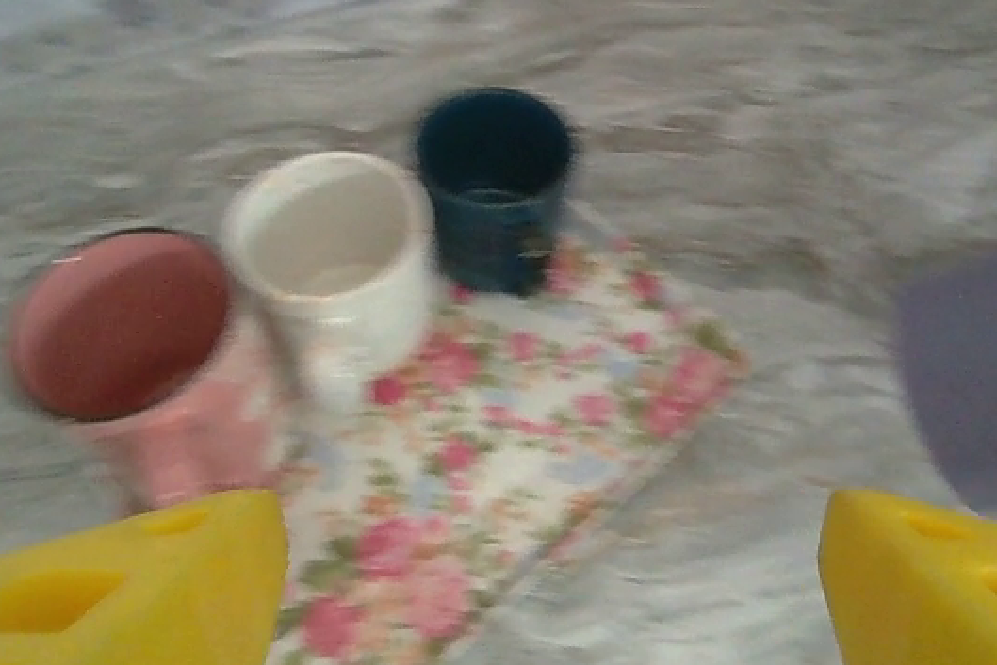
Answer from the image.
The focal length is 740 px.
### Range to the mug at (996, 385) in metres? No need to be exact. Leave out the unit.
0.22

